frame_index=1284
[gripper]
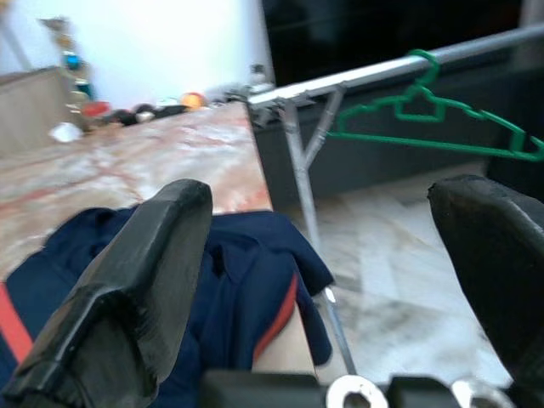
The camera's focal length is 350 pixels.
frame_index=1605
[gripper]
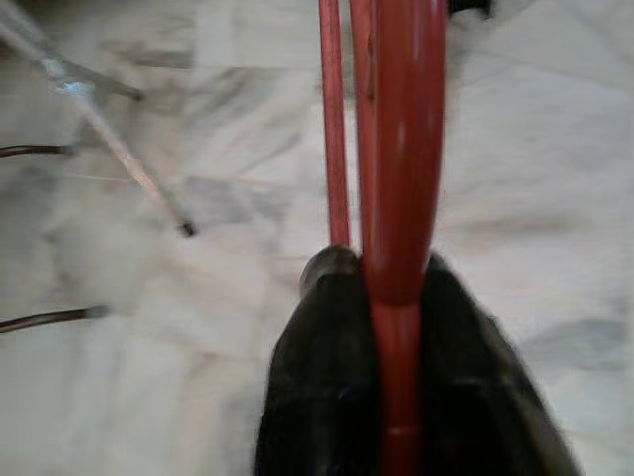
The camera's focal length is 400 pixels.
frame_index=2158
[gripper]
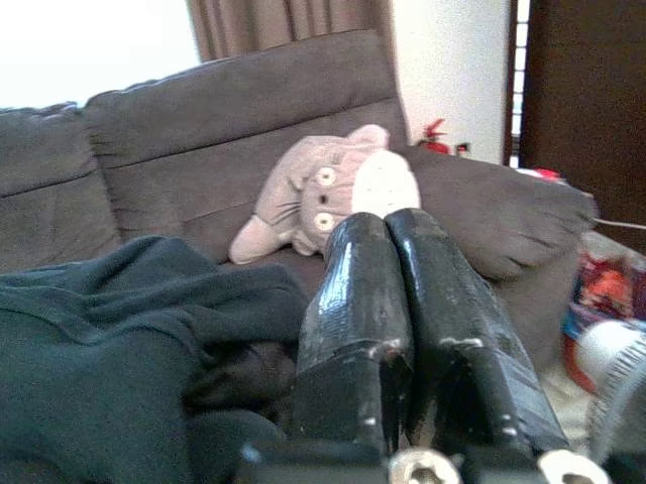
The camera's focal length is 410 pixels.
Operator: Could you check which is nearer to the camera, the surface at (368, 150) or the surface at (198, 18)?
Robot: surface at (368, 150)
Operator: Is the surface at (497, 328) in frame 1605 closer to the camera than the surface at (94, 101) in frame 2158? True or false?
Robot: True
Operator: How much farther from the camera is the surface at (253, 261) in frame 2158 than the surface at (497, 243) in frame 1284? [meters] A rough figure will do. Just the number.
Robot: 0.94
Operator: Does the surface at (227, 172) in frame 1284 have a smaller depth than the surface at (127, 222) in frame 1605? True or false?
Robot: True
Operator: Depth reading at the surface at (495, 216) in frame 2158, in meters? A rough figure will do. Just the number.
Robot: 0.88
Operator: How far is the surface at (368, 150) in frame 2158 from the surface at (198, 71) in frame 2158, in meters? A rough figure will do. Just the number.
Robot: 0.51
